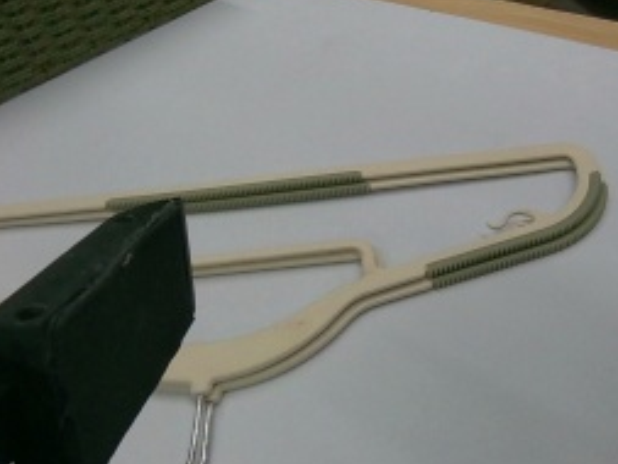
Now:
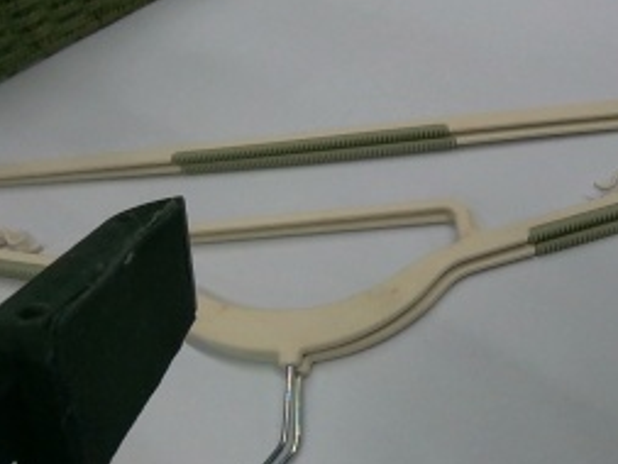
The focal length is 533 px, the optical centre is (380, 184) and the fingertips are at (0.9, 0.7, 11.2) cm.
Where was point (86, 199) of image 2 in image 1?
[20, 243]
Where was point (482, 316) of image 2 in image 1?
[380, 344]
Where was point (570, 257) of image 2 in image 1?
[465, 289]
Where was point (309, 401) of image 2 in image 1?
[216, 428]
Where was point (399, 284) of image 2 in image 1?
[306, 317]
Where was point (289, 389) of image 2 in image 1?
[199, 417]
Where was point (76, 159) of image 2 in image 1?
[13, 206]
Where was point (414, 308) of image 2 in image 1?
[319, 339]
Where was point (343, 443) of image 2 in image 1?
out of view
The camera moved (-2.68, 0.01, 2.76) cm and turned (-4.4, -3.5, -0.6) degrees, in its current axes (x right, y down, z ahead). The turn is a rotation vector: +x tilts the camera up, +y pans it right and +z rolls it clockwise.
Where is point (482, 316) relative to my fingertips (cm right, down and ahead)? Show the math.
Same point in image 1: (380, 344)
Lens distortion: small
Without the rotation = (380, 344) rotated by (4.4, 3.5, 0.6) degrees = (411, 301)
Disparity in x = 411 − 482 = -71 px
Pixels from centre = 411 − 380 = 31 px
Depth = (focal length × move right − pixels from centre × move ahead) / disparity = (533 × (-2.68) − 31 × 2.76) / (-71) = (-1428.44 − 85.56) / (-71) = -1514 / (-71) = 21.3 cm
Right of the camera = (x − centre x) × depth / focal length = (482 − 380) × 21.3 / 533 = 4.1 cm
Down from the camera = (y − centre y) × depth / focal length = (316 − 184) × 21.3 / 533 = 5.3 cm
From the fingertips = (right, down, depth) − fingertips = (4.1, 5.3, 21.3) − (0.9, 0.7, 11.2) = (3.2, 4.6, 10.1) cm
Between the fingers? no
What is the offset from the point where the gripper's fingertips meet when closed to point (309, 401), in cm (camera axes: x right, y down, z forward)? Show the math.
Same point in image 1: (216, 428)
Lens distortion: small
Without the rotation = (216, 428) rotated by (4.4, 3.5, 0.6) degrees = (253, 375)
Disparity in x = 253 − 309 = -56 px
Pixels from centre = 253 − 380 = -127 px
Depth = (focal length × move right − pixels from centre × move ahead) / disparity = (533 × (-2.68) − (-127) × 2.76) / (-56) = (-1428.44 − (-350.52)) / (-56) = -1077.92 / (-56) = 19.2 cm
Right of the camera = (x − centre x) × depth / focal length = (309 − 380) × 19.2 / 533 = -2.6 cm
Down from the camera = (y − centre y) × depth / focal length = (401 − 184) × 19.2 / 533 = 7.8 cm
From the fingertips = (right, down, depth) − fingertips = (-2.6, 7.8, 19.2) − (0.9, 0.7, 11.2) = (-3.5, 7.1, 8.0) cm
Between the fingers? no
